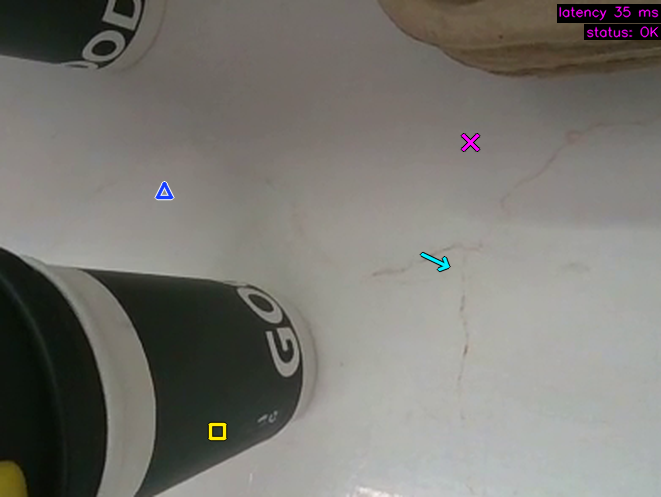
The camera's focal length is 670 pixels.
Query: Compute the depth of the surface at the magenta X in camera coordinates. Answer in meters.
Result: 0.23 m
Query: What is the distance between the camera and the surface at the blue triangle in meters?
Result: 0.31 m
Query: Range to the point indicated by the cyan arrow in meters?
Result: 0.23 m
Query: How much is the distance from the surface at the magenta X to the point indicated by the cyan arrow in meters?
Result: 0.04 m
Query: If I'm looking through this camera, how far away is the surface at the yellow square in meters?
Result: 0.20 m
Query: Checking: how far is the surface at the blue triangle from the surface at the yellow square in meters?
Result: 0.14 m
